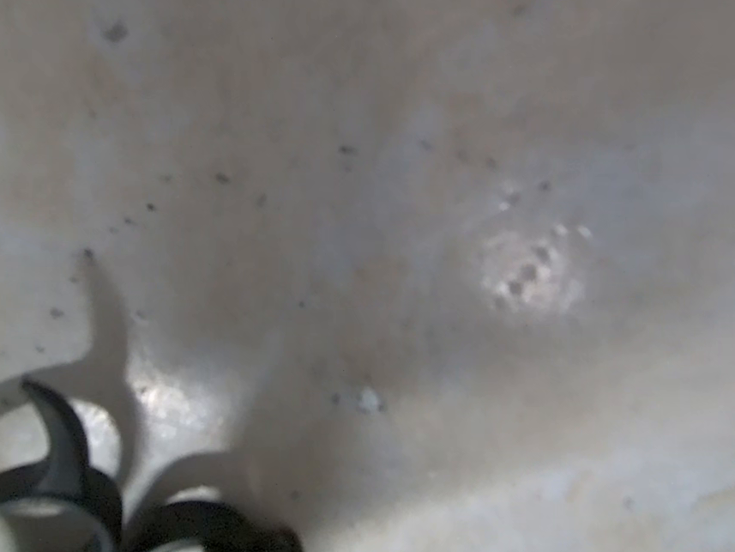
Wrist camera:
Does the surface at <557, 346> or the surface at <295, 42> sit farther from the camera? The surface at <557, 346> lies farther out.
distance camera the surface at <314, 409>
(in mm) Estimated at 84mm.
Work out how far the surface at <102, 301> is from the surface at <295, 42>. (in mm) ~39mm
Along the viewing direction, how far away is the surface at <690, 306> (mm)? I'd say 85mm.
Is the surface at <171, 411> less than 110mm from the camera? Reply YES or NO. YES.
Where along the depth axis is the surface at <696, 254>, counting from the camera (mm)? It's 82mm away.
